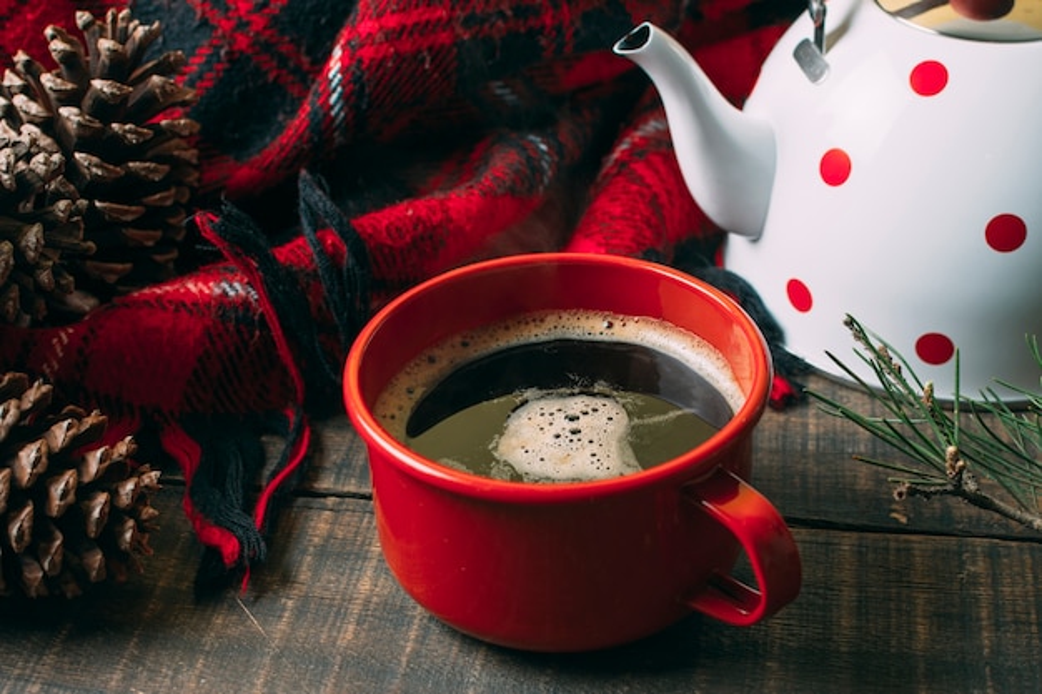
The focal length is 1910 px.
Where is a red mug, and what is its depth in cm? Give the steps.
Pixel: (588, 523)
Endpoints: (355, 343), (781, 606)
Apparent span = √((781 - 355)² + (606 - 343)²) = 501 px
True span ≈ 10.8 cm
Distance = focal length · true span / apparent span = 1910 · 10.8 / 501 = 41.2 cm
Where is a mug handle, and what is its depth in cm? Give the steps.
Pixel: (756, 546)
Endpoints: (726, 470), (759, 619)
Apparent span = √((759 - 726)² + (619 - 470)²) = 153 px
True span ≈ 3.2 cm
Distance = focal length · true span / apparent span = 1910 · 3.2 / 153 = 39.9 cm
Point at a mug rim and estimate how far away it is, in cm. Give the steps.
Pixel: (556, 488)
Endpoints: (347, 401), (769, 385)
Apparent span = √((769 - 347)² + (401 - 385)²) = 422 px
True span ≈ 8.8 cm
Distance = focal length · true span / apparent span = 1910 · 8.8 / 422 = 39.8 cm
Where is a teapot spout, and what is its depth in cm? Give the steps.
Pixel: (708, 133)
Endpoints: (643, 24), (763, 228)
Apparent span = √((763 - 643)² + (228 - 24)²) = 237 px
True span ≈ 6.4 cm
Distance = focal length · true span / apparent span = 1910 · 6.4 / 237 = 51.6 cm
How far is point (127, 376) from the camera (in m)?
0.503
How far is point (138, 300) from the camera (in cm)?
50.8
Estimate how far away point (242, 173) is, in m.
0.567
